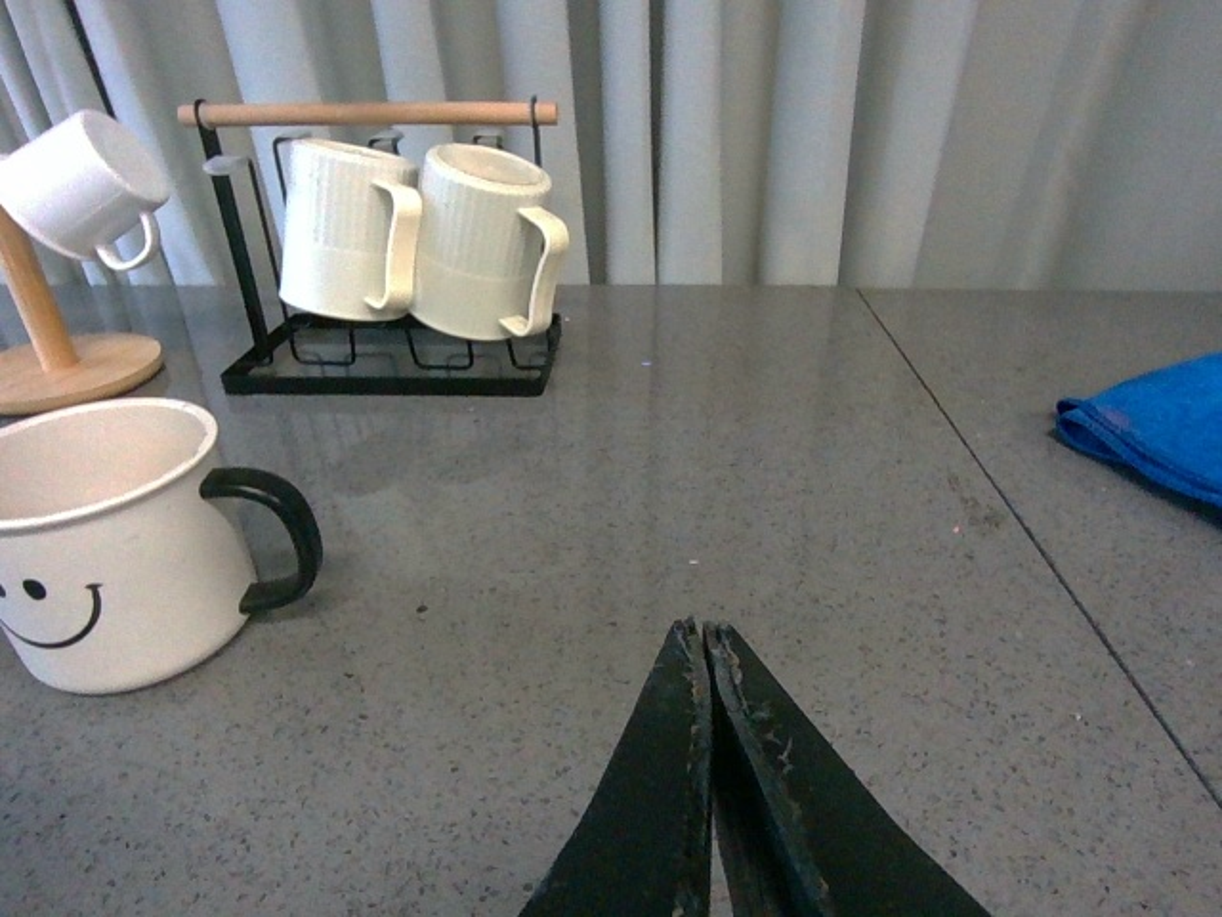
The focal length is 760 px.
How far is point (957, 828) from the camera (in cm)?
23.9
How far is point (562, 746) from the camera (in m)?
0.266
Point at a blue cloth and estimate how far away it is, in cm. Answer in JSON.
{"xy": [1156, 425], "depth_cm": 41.5}
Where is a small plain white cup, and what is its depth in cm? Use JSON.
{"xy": [354, 199], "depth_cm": 43.8}
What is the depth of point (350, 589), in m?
0.339
